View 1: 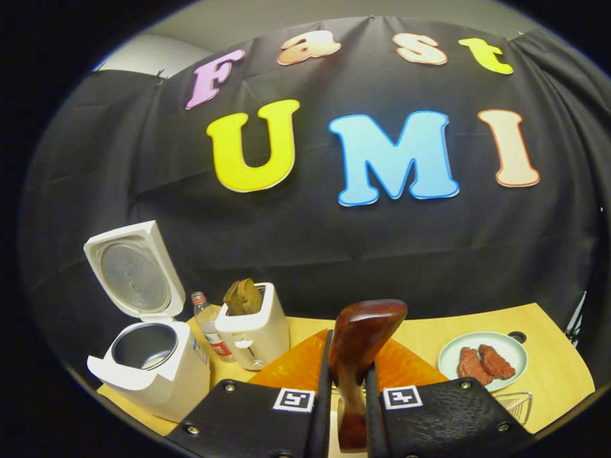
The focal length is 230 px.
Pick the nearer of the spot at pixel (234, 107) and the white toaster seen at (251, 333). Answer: The white toaster seen at (251, 333).
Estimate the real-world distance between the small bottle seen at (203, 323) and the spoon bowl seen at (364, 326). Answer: 0.452 m.
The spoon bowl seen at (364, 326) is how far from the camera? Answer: 0.070 m.
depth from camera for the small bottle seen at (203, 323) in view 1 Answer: 0.401 m.
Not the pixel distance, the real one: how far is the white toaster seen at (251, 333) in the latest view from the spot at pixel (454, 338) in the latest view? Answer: 0.423 m.
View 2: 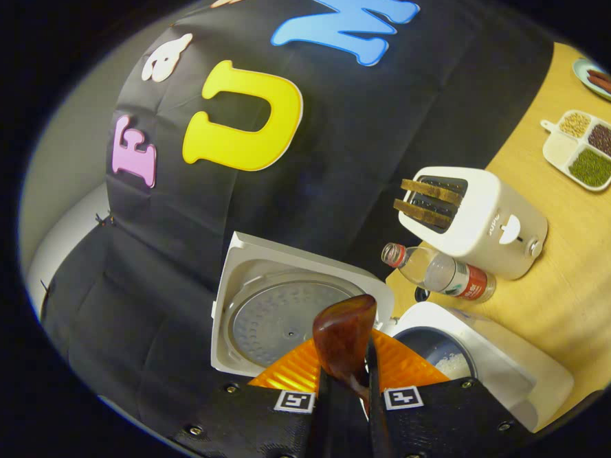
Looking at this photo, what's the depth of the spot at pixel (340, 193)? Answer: 0.534 m.
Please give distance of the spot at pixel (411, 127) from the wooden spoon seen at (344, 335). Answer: 0.495 m.
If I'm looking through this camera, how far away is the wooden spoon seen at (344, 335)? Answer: 0.081 m.
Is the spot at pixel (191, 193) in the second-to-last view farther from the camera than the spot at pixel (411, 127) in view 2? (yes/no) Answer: Yes.
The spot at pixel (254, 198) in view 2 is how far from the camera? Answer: 0.598 m.
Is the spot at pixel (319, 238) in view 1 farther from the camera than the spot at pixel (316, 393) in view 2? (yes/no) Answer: Yes.
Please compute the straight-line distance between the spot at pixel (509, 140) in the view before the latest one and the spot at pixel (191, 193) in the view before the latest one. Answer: 1.116 m.
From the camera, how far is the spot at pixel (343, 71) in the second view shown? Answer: 0.372 m.
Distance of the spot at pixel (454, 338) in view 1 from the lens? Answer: 0.340 m.
